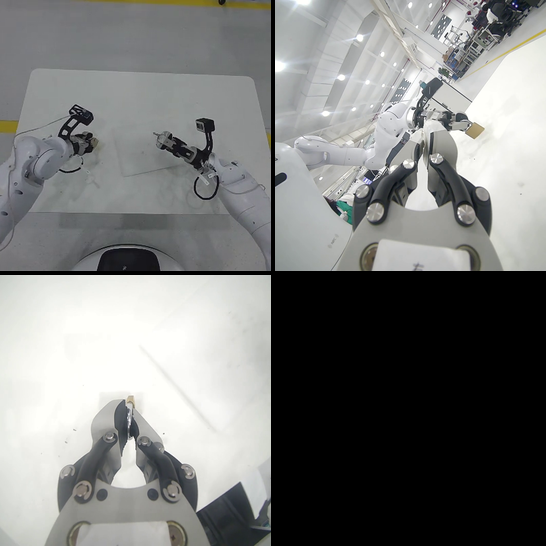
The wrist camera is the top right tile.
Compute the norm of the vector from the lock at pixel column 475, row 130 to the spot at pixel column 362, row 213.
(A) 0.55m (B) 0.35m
(B)
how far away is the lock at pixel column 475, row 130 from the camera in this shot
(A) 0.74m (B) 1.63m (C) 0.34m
(C)
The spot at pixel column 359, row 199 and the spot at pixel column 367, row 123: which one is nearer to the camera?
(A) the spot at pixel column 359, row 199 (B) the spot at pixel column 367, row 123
(A)
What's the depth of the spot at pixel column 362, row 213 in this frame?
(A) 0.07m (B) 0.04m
(A)
